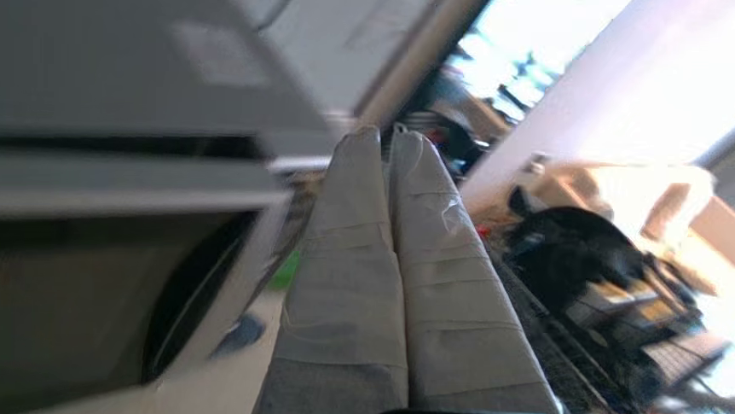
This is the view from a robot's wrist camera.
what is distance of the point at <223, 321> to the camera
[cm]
Around 46.6 centimeters
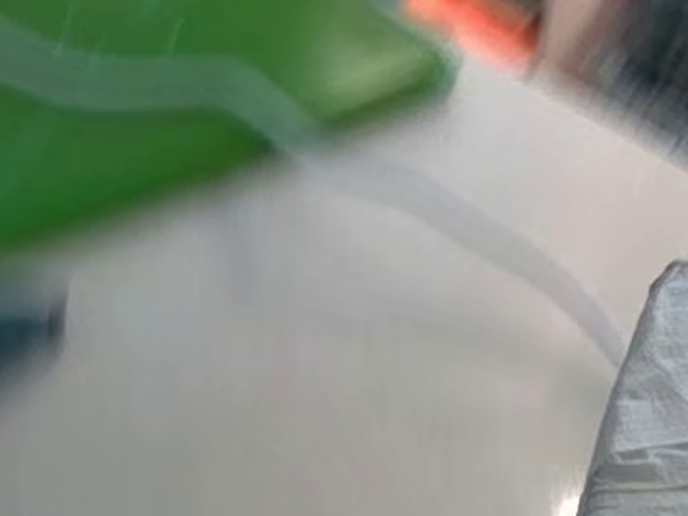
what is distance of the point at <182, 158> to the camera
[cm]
Around 76.1 centimeters
